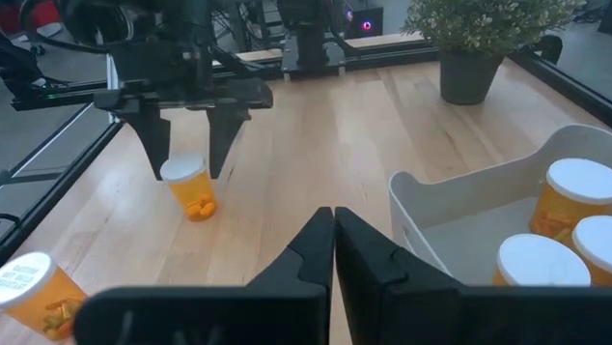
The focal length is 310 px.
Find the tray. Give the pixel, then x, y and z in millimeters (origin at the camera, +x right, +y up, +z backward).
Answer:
[452,208], at (140, -34, -297)

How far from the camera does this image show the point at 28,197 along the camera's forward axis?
405 mm

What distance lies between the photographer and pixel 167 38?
11.12 inches

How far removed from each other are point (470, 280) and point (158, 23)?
0.355 meters

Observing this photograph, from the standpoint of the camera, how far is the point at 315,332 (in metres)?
0.035

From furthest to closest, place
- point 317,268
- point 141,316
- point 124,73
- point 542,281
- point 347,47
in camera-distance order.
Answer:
point 347,47
point 124,73
point 542,281
point 317,268
point 141,316

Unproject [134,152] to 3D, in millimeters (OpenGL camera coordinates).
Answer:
(-264, 31, -477)

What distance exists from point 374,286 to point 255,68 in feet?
1.989

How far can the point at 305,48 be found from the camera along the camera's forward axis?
0.601m

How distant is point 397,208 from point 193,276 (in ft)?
0.639

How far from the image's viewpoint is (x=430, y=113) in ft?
1.504

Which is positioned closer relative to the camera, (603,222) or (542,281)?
(542,281)

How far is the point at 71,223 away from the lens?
36.5 cm

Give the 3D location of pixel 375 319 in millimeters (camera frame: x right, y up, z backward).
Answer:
(15, -32, -68)

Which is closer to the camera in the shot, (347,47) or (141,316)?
(141,316)

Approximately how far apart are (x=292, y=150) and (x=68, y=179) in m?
0.317

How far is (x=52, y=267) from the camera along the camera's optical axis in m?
0.239

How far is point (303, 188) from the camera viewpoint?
0.365 m
